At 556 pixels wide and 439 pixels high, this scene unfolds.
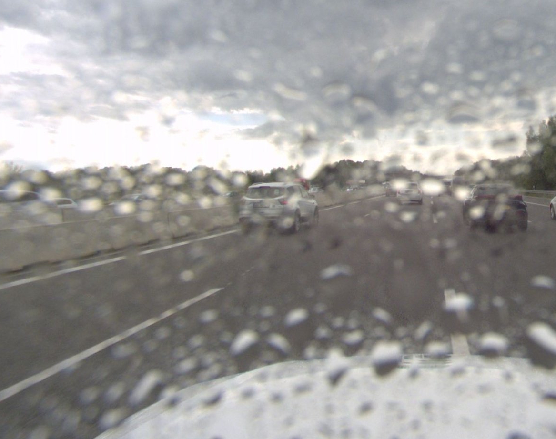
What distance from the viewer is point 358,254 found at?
33.6 ft

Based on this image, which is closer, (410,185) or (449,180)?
(410,185)

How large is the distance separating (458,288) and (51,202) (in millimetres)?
18461

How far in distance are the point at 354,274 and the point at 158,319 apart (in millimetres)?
3274

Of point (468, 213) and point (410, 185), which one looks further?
point (410, 185)

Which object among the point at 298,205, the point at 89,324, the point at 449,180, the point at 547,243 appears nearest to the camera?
the point at 89,324

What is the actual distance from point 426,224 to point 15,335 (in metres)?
14.3

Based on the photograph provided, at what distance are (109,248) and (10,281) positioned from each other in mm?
3489

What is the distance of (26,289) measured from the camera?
9.33m

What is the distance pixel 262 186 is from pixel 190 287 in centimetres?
635

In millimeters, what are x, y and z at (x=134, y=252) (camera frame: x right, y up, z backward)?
(-3239, -748, -12743)

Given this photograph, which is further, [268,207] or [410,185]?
[410,185]

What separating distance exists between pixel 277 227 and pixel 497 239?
20.5 feet

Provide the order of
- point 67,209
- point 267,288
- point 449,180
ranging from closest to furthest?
1. point 267,288
2. point 67,209
3. point 449,180

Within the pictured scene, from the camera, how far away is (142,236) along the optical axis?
14.5m

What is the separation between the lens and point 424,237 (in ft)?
42.4

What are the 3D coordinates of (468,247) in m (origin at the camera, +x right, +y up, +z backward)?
(4.58, -0.71, -10.50)

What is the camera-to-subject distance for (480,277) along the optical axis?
7004mm

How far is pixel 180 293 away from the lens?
24.1 feet

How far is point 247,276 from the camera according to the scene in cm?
848

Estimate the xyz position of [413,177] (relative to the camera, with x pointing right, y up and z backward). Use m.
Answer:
(9.88, 2.94, -32.44)

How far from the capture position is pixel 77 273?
10141mm

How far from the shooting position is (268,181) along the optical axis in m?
13.5
